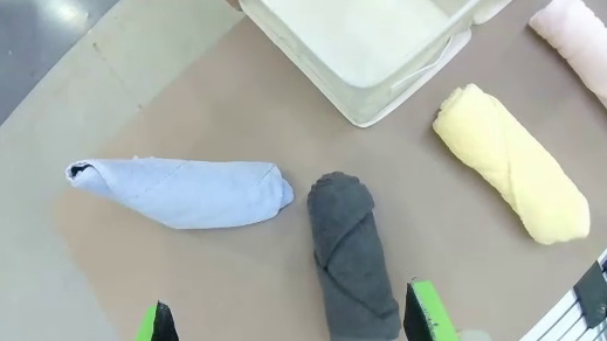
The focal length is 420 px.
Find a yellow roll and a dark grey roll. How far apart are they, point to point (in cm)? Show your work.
Yellow roll: pixel (483, 136), depth ≈ 42.6 cm
Dark grey roll: pixel (360, 306), depth ≈ 44.1 cm
Gap across the image ≈ 23.8 cm
Depth gap = 44.1 - 42.6 = 1.5 cm
Distance = sqrt(gap across the image^2 + depth gap^2) = sqrt(23.8^2 + 1.5^2) = 23.8 cm
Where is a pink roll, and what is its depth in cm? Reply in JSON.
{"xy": [571, 28], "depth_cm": 40.3}
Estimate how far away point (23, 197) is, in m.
1.78
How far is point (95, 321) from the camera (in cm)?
159.4
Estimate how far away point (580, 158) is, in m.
0.44
